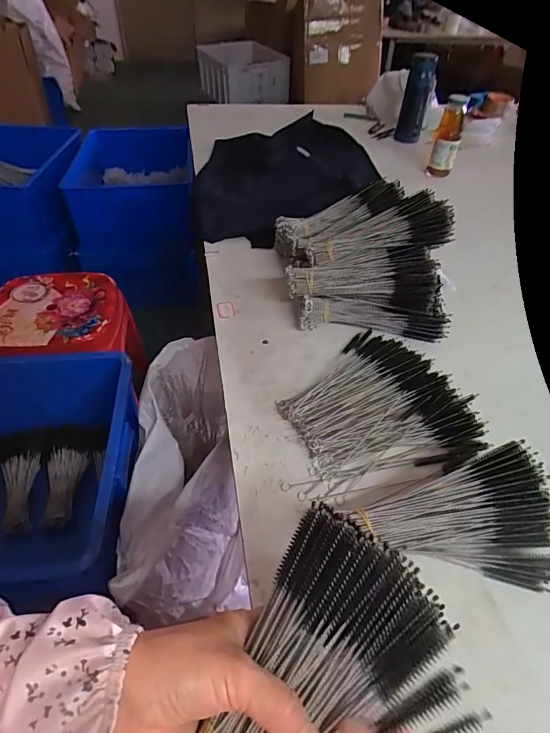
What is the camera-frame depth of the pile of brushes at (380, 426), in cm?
52.6
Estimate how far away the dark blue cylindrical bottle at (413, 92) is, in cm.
115.3
